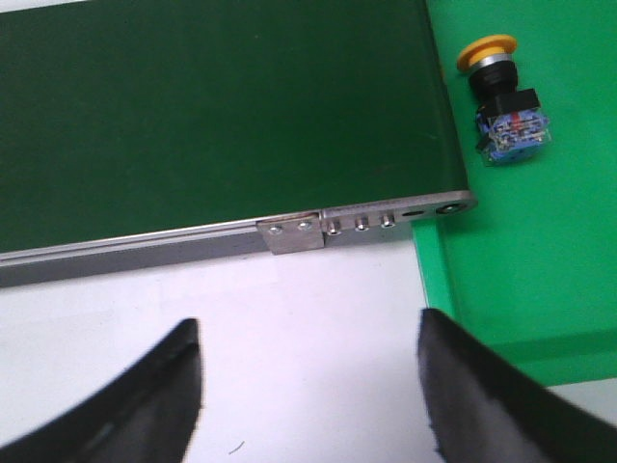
<question>Check which of point x=599, y=80 and point x=129, y=401 is farther from the camera. Answer in a sentence.</question>
<answer>Depth comparison of point x=599, y=80 and point x=129, y=401: the farther is point x=599, y=80.</answer>
<question>Depth reading at point x=484, y=55? No need to be exact. Tell me briefly.</question>
<answer>The scene depth at point x=484, y=55 is 31 cm.</answer>
<question>Point x=256, y=253 — depth? No need to be exact. Tell me briefly.</question>
<answer>The depth of point x=256, y=253 is 31 cm.</answer>
<question>Please report the distance between the lens and point x=388, y=36. No need to be exact. Tell me briefly.</question>
<answer>The camera sees point x=388, y=36 at a depth of 27 cm.</answer>
<question>How far off is point x=214, y=313 from whoever took this picture? No need to be exact. Tell me briefly.</question>
<answer>Point x=214, y=313 has a depth from the camera of 30 cm.</answer>
<question>What's the straight distance from point x=388, y=36 over to point x=484, y=55? No need to be exact. Answer in a sentence.</question>
<answer>The direct distance between point x=388, y=36 and point x=484, y=55 works out to 8 cm.</answer>
<question>depth from camera for point x=90, y=266
No need to be exact. Tell me briefly.</question>
<answer>Point x=90, y=266 lies at roughly 28 cm from the camera.</answer>
